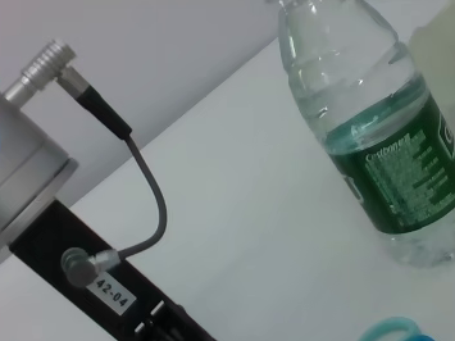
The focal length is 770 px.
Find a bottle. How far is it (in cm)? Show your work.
Location: (360, 92)
Edge pixels: (310, 128), (417, 70)
Span in pixels = √((417 − 310)² + (128 − 70)²) = 122 px
Physical span ≈ 5.8 cm
Distance from the camera = focal length × physical span / span in pixels = 770 × 5.8 / 122 = 36.6 cm
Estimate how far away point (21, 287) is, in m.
0.736
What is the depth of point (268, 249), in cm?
52.7
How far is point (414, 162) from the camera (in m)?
0.372
